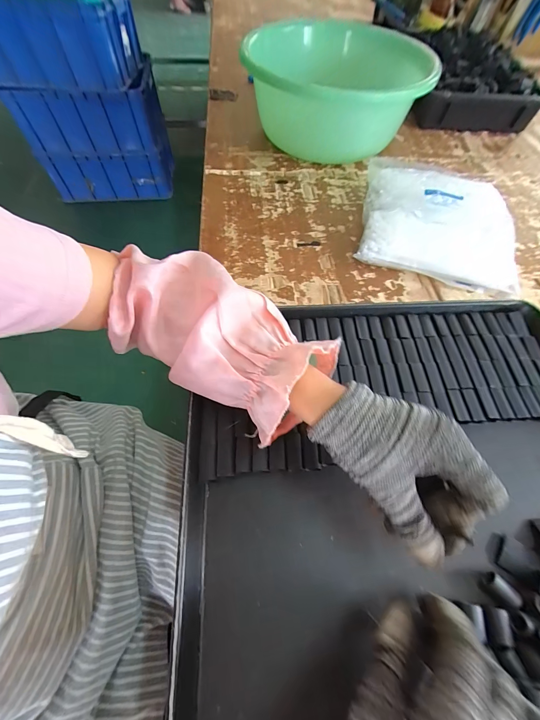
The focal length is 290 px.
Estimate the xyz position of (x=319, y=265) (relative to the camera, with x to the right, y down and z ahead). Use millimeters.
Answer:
(68, -128, 399)

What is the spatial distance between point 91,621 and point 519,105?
101.9 centimetres

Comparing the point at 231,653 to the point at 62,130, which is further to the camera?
the point at 62,130

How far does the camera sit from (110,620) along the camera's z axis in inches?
11.33

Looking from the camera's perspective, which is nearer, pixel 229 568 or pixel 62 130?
pixel 229 568

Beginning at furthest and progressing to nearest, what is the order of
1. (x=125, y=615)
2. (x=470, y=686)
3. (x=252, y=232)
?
(x=252, y=232), (x=125, y=615), (x=470, y=686)

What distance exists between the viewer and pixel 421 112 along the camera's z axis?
60.5 centimetres

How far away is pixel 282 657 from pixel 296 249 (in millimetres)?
422

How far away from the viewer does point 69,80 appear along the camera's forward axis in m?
1.245

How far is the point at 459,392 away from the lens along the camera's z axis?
29.2cm

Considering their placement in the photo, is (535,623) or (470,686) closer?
(470,686)

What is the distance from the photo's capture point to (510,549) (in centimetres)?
23.6

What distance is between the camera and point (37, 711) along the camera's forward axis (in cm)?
25.5

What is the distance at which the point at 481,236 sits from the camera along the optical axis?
415 millimetres

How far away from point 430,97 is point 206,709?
3.058 ft

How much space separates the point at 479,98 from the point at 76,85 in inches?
62.10

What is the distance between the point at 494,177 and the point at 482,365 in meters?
0.442

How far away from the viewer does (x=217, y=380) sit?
216 millimetres

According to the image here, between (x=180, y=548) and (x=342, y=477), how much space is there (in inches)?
5.54

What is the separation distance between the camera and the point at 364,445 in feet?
0.580

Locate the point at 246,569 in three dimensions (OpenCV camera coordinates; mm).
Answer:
(-18, 164, 230)

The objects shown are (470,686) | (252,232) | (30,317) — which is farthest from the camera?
(252,232)

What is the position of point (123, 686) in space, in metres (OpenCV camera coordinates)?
(-0.149, 0.332, 0.299)
